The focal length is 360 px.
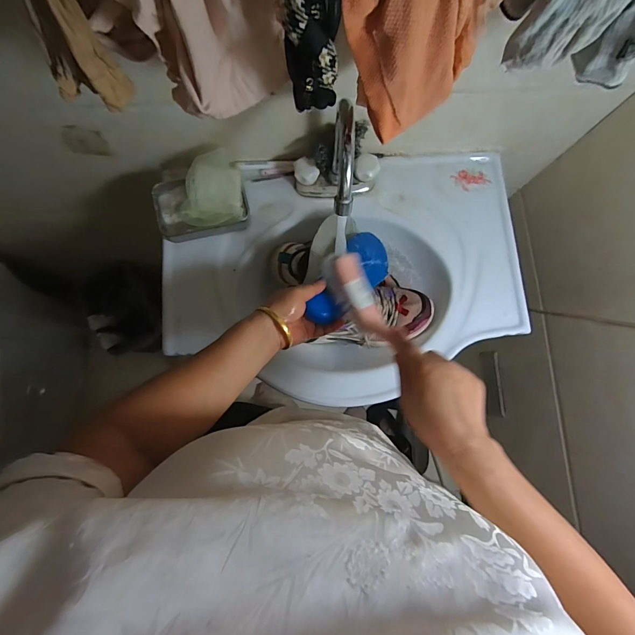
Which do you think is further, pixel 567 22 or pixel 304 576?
pixel 567 22

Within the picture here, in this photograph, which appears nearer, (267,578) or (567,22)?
(267,578)

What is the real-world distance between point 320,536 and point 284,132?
0.554 m

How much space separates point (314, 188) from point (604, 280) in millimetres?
523

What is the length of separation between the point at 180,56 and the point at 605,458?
0.842m

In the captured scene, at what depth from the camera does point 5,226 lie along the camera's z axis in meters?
0.807

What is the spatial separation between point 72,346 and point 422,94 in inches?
48.15

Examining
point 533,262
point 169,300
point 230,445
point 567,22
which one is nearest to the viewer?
point 230,445

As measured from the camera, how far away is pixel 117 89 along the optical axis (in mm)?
286

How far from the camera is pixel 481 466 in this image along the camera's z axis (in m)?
0.305

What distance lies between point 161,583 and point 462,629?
12.9cm

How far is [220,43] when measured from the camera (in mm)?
273

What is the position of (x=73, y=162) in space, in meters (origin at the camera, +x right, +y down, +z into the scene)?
(-0.408, -0.260, 0.600)

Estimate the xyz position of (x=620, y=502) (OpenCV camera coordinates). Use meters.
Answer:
(0.516, 0.316, 0.611)

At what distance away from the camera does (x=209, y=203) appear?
0.570 m

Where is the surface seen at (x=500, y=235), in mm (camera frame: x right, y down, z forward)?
(313, -139, 612)

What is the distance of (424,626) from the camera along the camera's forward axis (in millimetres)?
155

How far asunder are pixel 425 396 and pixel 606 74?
326 mm

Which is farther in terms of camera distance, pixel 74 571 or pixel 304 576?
pixel 304 576

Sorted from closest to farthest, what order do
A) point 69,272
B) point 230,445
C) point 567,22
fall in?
point 230,445, point 567,22, point 69,272

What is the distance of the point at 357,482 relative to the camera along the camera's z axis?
233 millimetres

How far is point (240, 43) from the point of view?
26.6 centimetres

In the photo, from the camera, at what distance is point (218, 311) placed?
0.591 metres
